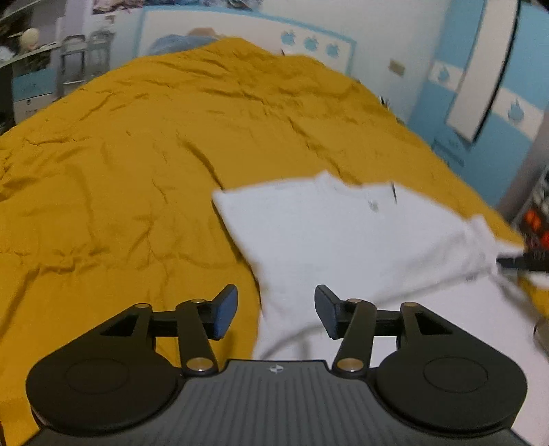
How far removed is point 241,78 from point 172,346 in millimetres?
1219

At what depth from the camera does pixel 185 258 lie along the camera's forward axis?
0.248 m

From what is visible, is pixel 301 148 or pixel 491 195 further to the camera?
pixel 491 195

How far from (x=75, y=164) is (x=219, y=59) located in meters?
1.052

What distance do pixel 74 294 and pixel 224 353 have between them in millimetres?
147

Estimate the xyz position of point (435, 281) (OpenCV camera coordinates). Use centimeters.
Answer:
(19.9, 6.6, 26.7)

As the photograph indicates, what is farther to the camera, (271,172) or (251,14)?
(251,14)

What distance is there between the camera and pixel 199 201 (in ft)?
1.052

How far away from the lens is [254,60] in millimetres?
1116

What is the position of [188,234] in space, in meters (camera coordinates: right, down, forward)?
(-0.098, 0.006, 0.274)

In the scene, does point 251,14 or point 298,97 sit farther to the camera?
point 251,14

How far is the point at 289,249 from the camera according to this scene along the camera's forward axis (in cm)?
26.8

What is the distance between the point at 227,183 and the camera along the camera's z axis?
0.363 metres

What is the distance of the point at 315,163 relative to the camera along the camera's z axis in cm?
49.5

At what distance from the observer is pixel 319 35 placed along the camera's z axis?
142.3 cm

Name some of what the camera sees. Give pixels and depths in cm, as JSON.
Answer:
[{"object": "bedspread", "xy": [137, 171], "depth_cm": 33.2}]

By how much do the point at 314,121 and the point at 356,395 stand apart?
0.770 m

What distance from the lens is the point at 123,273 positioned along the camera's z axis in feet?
0.685
